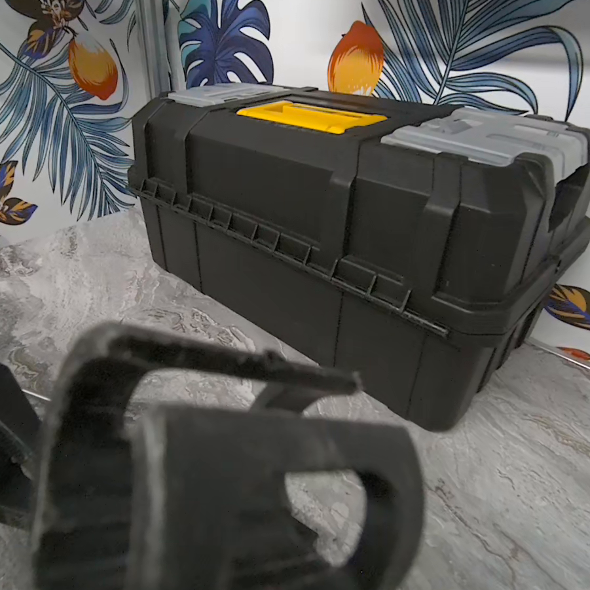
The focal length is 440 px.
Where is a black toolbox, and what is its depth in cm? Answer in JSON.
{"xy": [395, 253], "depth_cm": 29.4}
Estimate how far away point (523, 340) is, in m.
0.426
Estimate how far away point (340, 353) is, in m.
0.375
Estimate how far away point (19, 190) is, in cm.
68.7
